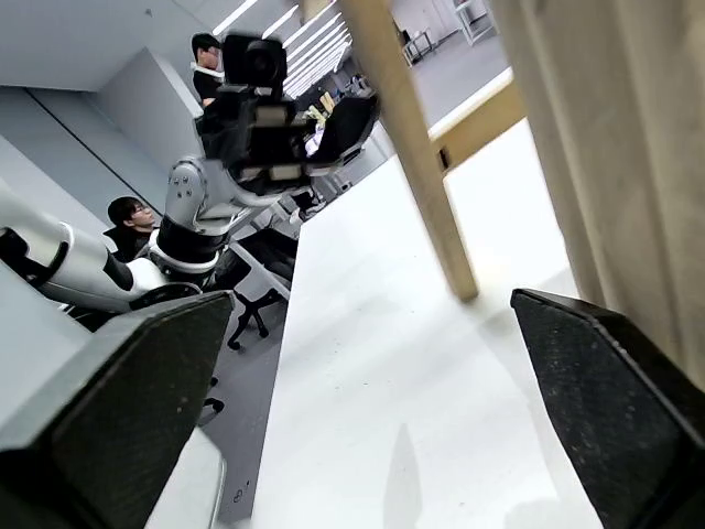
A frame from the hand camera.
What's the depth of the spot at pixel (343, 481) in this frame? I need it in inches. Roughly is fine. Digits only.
9
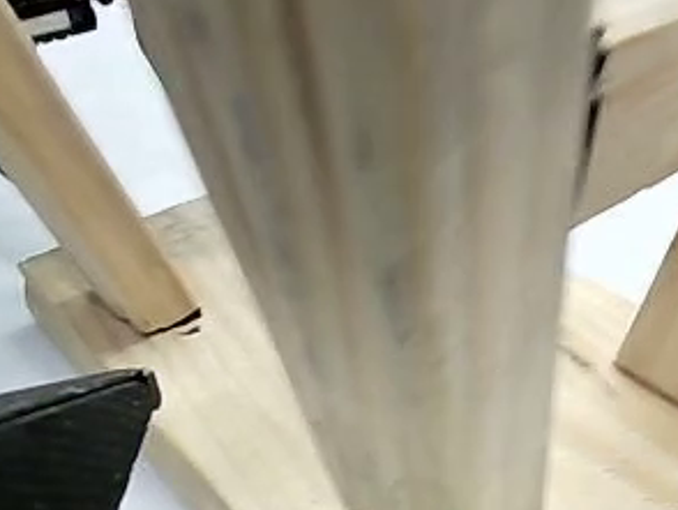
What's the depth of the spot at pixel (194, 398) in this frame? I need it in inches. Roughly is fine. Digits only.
8
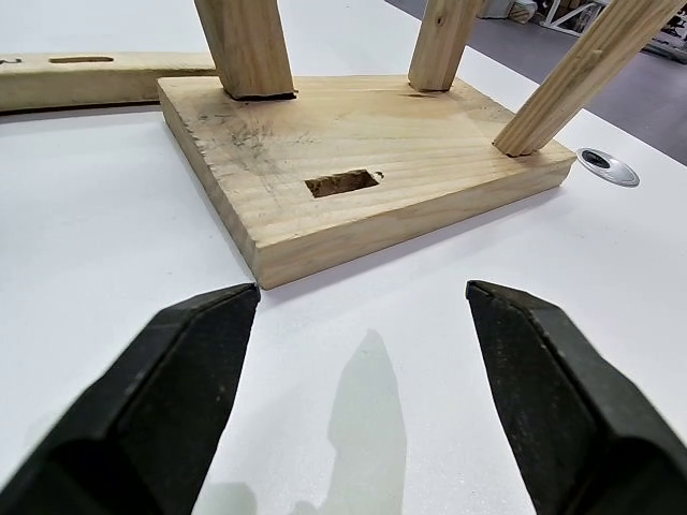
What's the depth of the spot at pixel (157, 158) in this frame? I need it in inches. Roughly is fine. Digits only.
7
